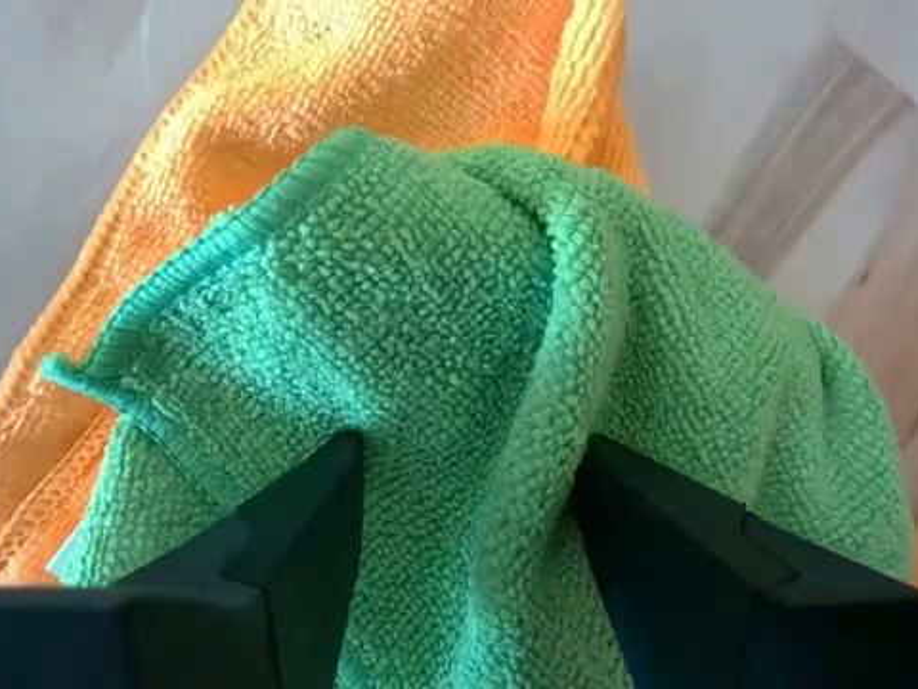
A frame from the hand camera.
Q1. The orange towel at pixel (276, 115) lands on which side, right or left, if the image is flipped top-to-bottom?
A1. left

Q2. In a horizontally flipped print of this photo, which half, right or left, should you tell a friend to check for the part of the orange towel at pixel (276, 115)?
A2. right

